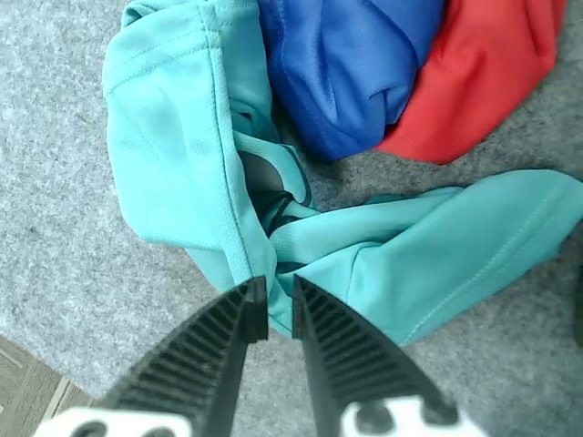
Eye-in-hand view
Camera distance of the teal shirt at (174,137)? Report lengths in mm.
It's about 182 mm away.
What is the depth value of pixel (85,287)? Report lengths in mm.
Roughly 265 mm from the viewpoint.
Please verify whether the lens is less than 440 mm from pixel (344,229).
yes
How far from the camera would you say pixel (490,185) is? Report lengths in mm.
I'd say 181 mm.
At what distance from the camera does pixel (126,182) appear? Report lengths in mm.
About 193 mm.
